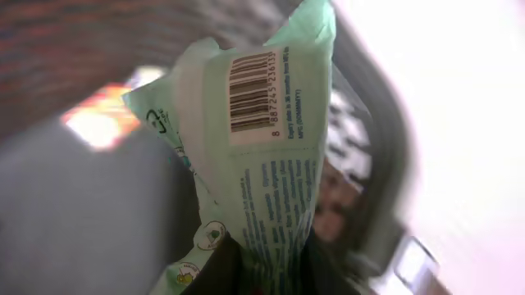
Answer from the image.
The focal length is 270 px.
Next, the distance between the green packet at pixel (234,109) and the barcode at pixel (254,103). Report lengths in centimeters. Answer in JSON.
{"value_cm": 0.6}
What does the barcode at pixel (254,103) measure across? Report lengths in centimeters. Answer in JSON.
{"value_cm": 1.4}
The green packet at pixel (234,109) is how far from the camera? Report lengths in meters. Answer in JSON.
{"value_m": 0.077}
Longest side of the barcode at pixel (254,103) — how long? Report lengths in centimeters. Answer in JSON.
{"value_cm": 2.2}
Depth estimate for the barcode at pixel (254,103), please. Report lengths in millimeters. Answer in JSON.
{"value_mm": 76}
